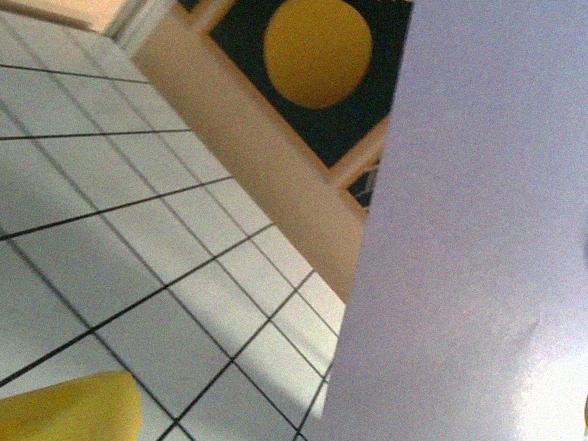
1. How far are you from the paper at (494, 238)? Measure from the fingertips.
4.6 cm
